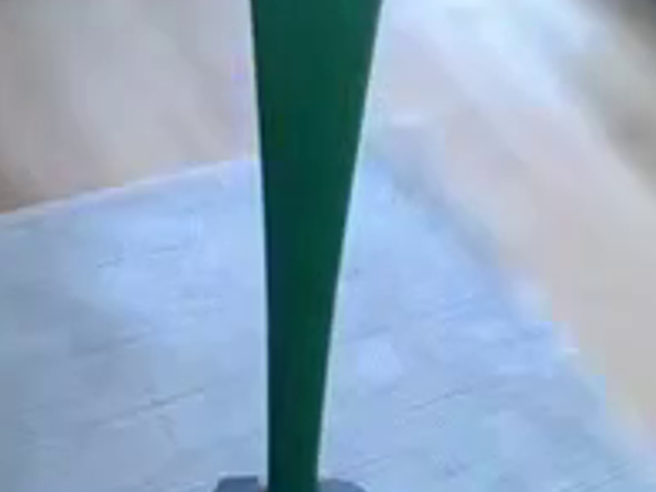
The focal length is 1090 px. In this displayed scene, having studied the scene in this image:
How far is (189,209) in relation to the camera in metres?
0.38

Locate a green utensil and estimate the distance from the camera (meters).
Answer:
(299, 68), 0.079 meters

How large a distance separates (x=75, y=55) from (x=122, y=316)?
0.13 metres

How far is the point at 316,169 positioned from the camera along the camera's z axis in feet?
0.27

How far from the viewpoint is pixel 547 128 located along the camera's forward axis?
463mm

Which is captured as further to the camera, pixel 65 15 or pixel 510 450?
pixel 65 15

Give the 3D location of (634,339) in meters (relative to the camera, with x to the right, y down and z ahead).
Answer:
(0.106, 0.034, 0.396)

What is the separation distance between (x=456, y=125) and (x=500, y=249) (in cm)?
6.5

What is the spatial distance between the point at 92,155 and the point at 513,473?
180 mm

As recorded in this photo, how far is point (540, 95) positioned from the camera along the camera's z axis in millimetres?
477

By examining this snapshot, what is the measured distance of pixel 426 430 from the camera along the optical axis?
13.55 inches

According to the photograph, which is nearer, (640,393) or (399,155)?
(640,393)

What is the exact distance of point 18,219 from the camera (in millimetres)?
358

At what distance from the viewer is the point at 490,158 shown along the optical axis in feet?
1.45

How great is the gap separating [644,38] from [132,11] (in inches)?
9.32

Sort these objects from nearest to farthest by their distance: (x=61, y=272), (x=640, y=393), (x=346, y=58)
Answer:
(x=346, y=58) → (x=61, y=272) → (x=640, y=393)

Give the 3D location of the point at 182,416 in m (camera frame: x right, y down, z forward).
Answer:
(-0.044, 0.052, 0.323)

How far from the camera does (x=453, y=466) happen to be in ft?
1.11
